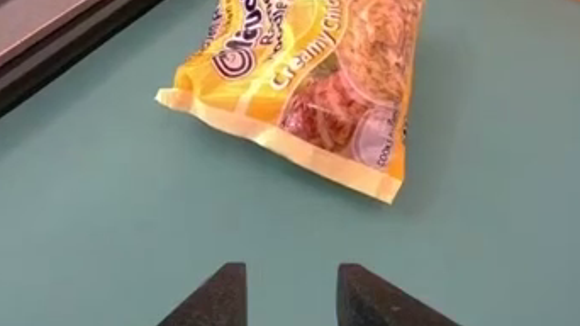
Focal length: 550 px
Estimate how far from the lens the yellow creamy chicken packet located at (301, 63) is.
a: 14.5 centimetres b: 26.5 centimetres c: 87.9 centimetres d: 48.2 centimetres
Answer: b
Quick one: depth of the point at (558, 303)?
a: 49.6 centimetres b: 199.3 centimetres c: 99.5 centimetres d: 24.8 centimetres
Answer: d
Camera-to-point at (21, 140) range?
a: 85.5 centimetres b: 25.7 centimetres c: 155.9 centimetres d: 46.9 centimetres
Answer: b
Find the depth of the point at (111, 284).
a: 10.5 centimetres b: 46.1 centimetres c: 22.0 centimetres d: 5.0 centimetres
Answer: c
